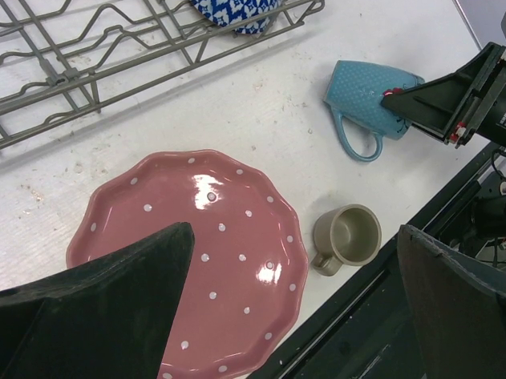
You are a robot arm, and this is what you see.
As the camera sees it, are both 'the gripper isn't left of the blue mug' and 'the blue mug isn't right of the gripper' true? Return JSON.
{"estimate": "no"}

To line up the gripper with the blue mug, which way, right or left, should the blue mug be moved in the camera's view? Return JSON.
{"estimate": "left"}

